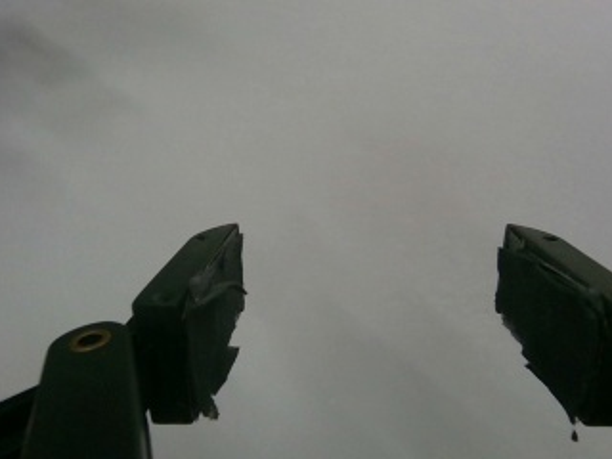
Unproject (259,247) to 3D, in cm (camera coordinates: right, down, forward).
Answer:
(-2.1, 0.8, 19.2)

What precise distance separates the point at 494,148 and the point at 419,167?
0.04 m

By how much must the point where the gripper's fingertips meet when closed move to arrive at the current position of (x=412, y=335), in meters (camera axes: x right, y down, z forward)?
(0.026, 0.036, 0.053)

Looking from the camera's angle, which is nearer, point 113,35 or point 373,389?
point 373,389

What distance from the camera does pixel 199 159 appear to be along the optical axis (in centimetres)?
22.0

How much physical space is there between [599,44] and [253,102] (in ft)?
0.68

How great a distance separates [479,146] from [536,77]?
0.06 m

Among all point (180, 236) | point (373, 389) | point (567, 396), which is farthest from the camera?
point (180, 236)

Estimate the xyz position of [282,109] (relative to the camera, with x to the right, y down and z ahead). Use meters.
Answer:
(-0.013, -0.066, 0.232)

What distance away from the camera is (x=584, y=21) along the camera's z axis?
0.801 feet

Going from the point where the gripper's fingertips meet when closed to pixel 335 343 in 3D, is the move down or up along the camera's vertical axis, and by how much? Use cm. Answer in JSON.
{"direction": "down", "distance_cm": 3.9}

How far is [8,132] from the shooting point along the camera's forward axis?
24.3 centimetres

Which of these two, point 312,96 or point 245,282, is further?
point 312,96

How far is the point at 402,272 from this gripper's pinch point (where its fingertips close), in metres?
0.07

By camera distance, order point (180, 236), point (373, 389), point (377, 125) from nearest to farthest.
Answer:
point (373, 389) → point (180, 236) → point (377, 125)

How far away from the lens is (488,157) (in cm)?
20.3

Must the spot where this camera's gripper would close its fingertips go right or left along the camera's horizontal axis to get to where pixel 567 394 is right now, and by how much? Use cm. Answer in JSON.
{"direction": "right", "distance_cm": 3.1}

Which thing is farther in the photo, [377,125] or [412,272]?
[377,125]

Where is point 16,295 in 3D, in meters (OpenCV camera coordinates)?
(-0.127, 0.029, 0.192)

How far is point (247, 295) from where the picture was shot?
18.0cm

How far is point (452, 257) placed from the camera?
7.03 inches

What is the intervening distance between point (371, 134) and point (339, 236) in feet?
0.20

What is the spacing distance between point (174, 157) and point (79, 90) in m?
0.09

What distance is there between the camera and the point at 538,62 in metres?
0.23

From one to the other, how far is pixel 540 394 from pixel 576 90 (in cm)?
16.7

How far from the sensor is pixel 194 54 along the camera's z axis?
0.26 m

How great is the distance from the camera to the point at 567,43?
0.24 m
